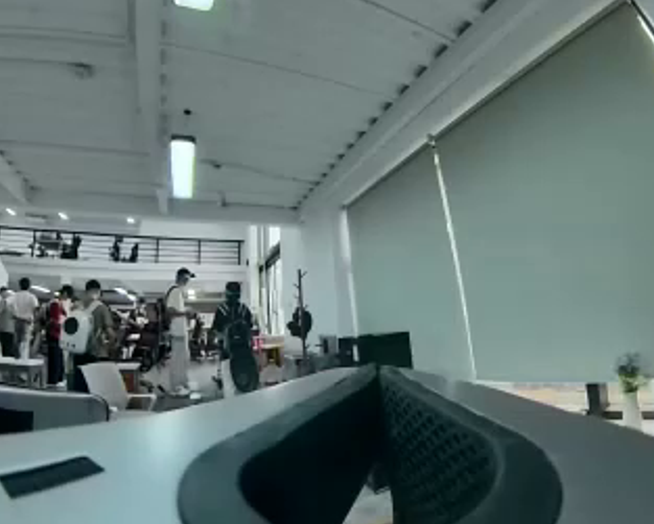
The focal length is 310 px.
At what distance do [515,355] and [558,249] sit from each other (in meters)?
0.729

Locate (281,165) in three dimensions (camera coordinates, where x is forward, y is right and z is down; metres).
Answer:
(3.406, -0.525, -1.046)

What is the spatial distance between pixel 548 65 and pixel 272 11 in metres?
1.672

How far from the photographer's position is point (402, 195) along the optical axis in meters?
2.796

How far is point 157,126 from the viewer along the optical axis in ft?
7.550

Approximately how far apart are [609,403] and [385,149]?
2.565 m

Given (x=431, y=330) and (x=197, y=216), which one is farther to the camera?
(x=197, y=216)

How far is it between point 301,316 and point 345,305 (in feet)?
2.386

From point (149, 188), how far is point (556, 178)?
4.154 m

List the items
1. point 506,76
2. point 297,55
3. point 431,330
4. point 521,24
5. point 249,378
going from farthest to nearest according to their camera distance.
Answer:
1. point 249,378
2. point 431,330
3. point 297,55
4. point 506,76
5. point 521,24

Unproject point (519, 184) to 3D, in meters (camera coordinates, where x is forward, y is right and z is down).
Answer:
(1.655, 1.162, -0.454)

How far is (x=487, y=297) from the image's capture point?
76.03 inches

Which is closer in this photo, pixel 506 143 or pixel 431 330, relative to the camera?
pixel 506 143

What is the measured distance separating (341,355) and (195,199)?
301.5 cm

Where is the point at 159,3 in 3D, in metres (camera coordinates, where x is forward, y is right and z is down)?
(1.318, -0.972, -1.341)

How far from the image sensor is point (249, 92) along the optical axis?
2.188 m

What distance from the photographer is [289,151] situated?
309.2 cm

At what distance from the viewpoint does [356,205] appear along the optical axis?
3.628m

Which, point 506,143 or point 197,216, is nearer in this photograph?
point 506,143

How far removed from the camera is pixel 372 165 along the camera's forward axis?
117.90 inches

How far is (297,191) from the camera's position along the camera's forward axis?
4.121m

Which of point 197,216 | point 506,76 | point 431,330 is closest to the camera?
point 506,76

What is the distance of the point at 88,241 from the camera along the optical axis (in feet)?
18.855
